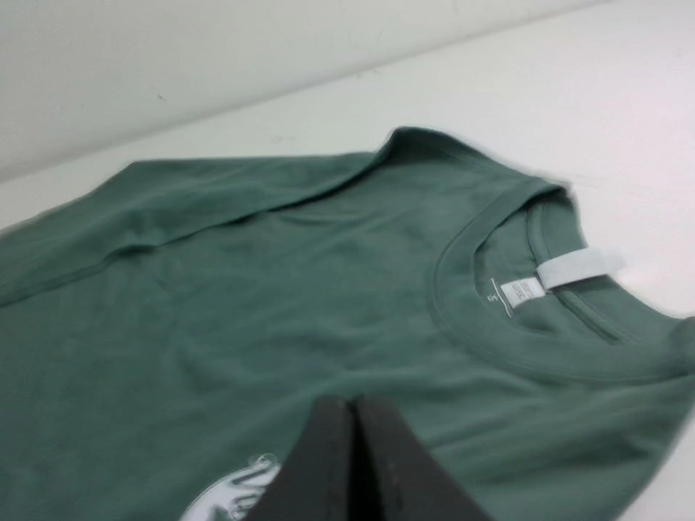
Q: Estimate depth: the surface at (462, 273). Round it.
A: Approx. 39 cm.
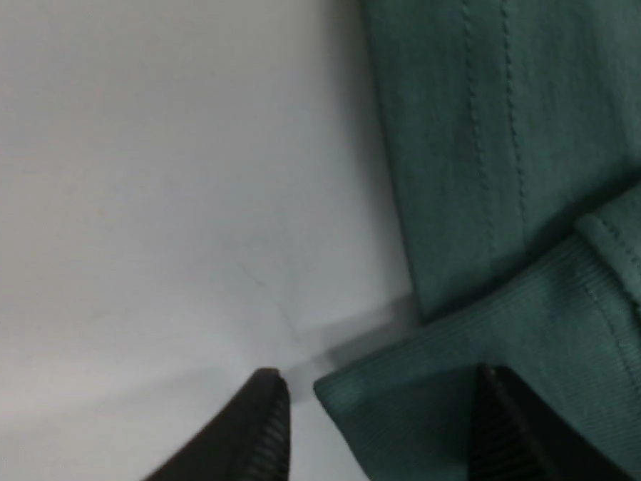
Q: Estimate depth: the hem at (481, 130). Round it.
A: Approx. 11 cm.
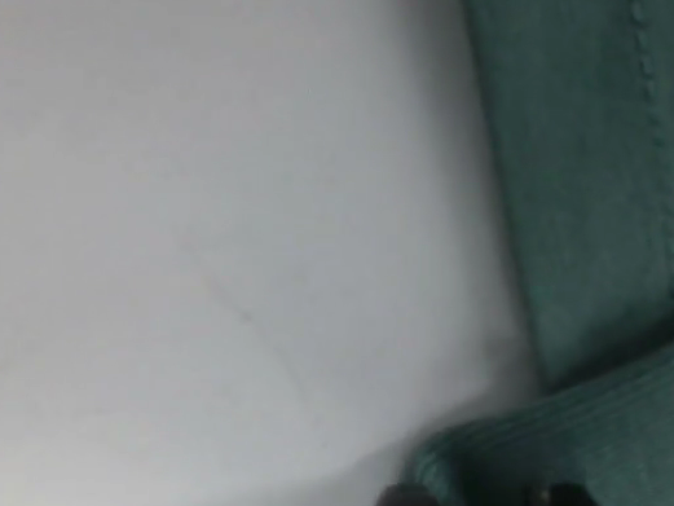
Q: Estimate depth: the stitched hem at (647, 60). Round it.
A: Approx. 11 cm.
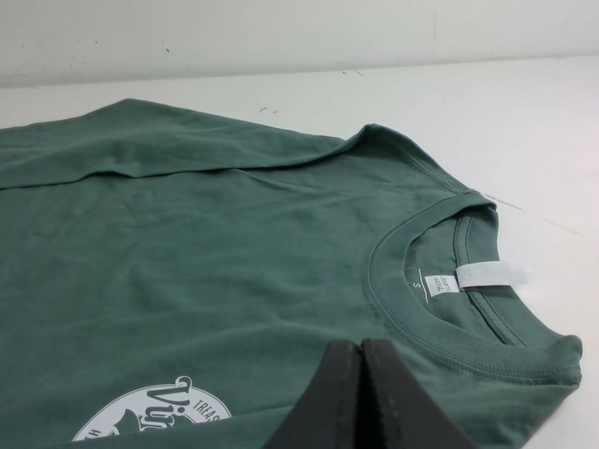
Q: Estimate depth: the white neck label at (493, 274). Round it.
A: Approx. 37 cm.
